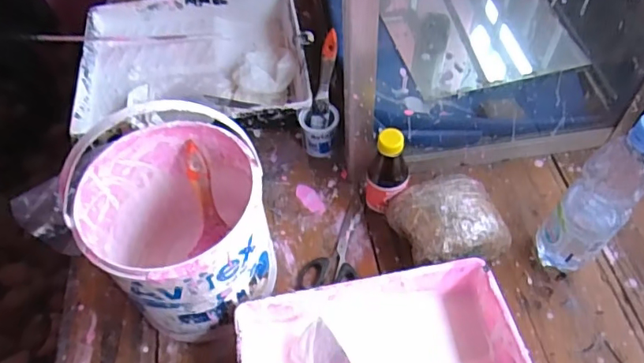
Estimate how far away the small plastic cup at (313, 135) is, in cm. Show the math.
Edges: (329, 104), (329, 157)
Real size across the view ≈ 7.6 cm
Size in pixels = 157 − 104 = 53 px
Focal length ≈ 520 px
Distance = focal length × real size ÷ size in pixels = 520 × 7.6 ÷ 53 = 74.6 cm
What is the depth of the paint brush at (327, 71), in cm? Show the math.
Edges: (330, 28), (322, 128)
Real size across the view ≈ 14.1 cm
Size in pixels = √((330 − 322)² + (128 − 28)²) = 100 px
Distance = focal length × real size ÷ size in pixels = 520 × 14.1 ÷ 100 = 73.3 cm
